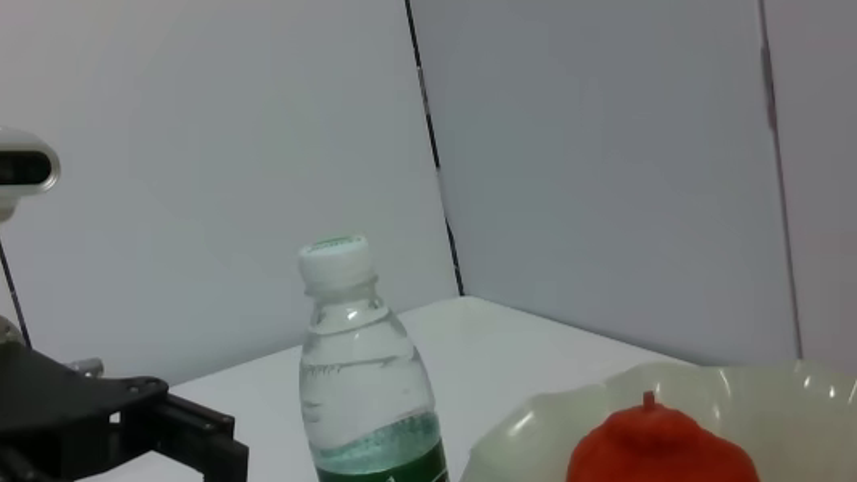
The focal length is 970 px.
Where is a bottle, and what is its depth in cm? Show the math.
Pixel: (365, 389)
Opposite edges: (310, 450), (437, 421)
Size in the image = sqrt((437 - 310)^2 + (450 - 421)^2) = 130 px
True size: about 5.7 cm
Distance = focal length * true size / size in the image = 970 * 5.7 / 130 = 42.5 cm
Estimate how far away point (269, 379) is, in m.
0.821
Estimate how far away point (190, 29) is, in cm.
83.4
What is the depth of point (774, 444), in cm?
49.0
